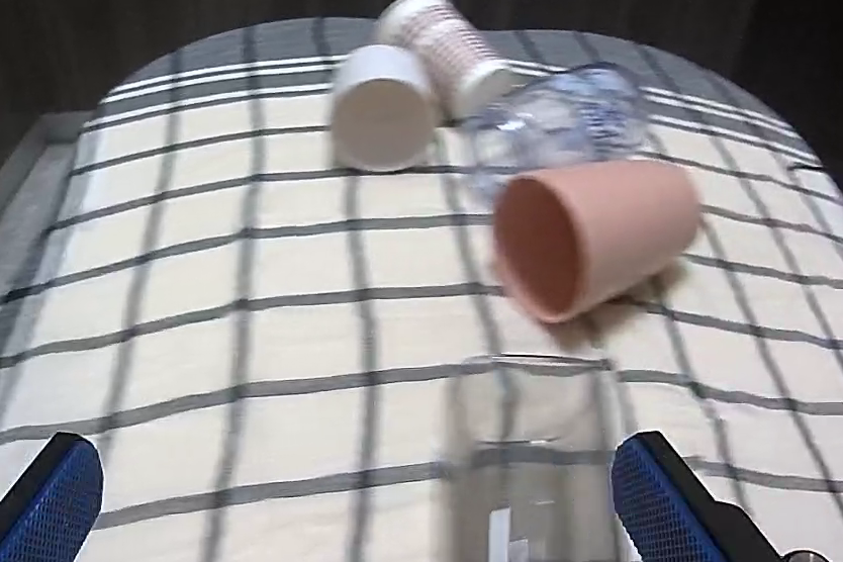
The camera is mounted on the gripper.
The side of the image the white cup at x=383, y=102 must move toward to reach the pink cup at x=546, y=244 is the right.
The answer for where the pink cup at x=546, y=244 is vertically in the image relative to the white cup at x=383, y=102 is down.
